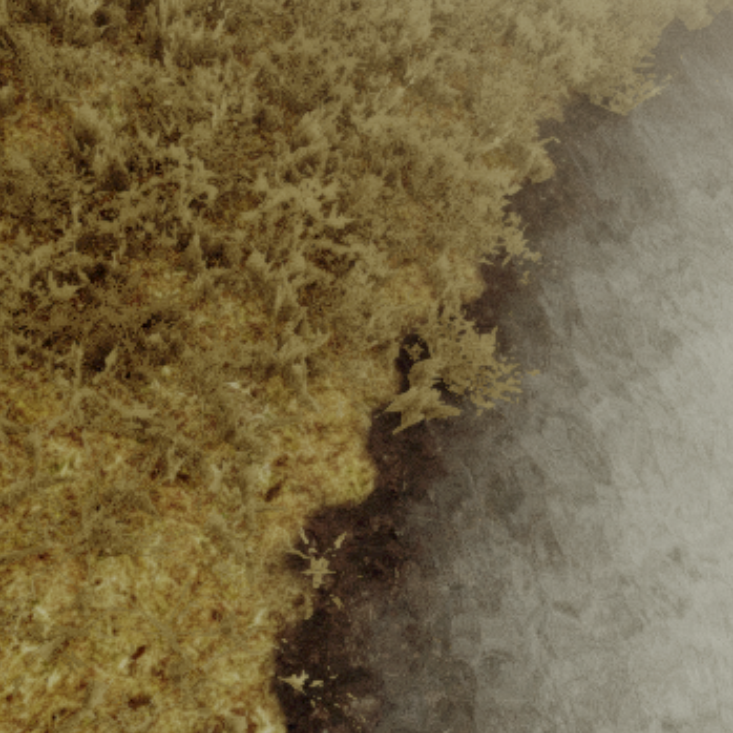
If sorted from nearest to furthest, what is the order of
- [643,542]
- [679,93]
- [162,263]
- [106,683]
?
1. [106,683]
2. [162,263]
3. [643,542]
4. [679,93]

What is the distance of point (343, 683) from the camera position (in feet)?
12.6

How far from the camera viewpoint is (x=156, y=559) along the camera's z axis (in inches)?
146

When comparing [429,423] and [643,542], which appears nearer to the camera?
[429,423]

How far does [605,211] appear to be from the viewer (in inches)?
244

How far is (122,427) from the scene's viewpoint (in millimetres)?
3720

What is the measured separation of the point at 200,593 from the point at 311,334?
1669mm

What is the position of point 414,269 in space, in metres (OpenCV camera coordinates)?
(0.39, -0.74, 5.02)

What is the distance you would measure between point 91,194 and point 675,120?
6.34 m

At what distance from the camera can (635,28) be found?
7036mm

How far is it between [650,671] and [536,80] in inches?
206

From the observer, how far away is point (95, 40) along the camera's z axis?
15.5ft

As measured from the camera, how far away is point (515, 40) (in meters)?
6.31

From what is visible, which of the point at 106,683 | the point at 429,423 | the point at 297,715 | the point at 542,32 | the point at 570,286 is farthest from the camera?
the point at 542,32

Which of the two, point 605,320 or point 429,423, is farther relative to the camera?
point 605,320

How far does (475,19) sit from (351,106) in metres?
1.79

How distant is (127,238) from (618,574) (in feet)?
13.2

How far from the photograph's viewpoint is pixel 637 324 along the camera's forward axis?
584cm

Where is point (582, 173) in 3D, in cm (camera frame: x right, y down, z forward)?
(213, -190, 626)

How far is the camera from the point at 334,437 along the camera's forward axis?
14.1ft

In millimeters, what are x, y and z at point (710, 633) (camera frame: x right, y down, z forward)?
(2646, 2029, 4987)

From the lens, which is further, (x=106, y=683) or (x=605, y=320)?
(x=605, y=320)

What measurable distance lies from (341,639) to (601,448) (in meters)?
2.51
